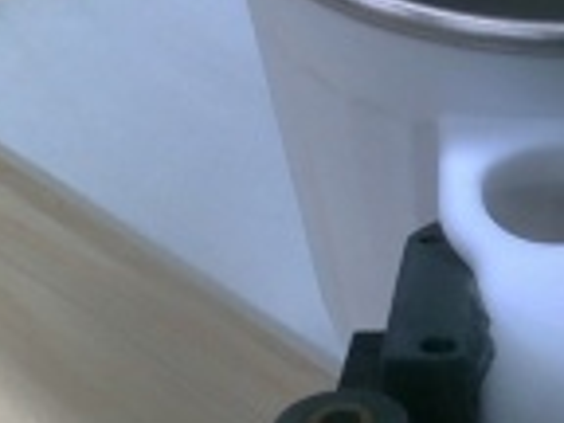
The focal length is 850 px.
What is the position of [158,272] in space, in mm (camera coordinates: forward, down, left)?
(263, 18, 34)

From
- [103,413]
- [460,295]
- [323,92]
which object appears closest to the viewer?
[460,295]

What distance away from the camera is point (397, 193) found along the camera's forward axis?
0.120 metres

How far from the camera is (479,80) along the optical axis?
0.090 m

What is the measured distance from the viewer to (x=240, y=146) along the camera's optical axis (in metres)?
0.272

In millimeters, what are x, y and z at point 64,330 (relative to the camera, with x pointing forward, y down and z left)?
(252, 33, 57)

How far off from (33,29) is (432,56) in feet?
0.849

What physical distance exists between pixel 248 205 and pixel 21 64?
0.344 feet

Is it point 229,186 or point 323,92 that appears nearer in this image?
point 323,92

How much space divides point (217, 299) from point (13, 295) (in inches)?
2.25

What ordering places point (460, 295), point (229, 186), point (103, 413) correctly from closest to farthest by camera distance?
1. point (460, 295)
2. point (103, 413)
3. point (229, 186)

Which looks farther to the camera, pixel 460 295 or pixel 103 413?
pixel 103 413

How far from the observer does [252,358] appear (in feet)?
0.780

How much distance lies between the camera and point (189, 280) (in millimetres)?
259

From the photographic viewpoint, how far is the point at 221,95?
0.950ft

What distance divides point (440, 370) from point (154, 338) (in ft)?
0.600

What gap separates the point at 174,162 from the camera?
10.62 inches

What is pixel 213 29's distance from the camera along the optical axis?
0.315m

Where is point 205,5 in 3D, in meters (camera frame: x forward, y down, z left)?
(0.326, -0.075, 0.026)

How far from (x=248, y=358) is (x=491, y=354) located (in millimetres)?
165

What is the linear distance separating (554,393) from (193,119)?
0.218m

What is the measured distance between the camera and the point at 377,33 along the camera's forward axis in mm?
91

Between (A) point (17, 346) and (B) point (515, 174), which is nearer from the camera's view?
(B) point (515, 174)
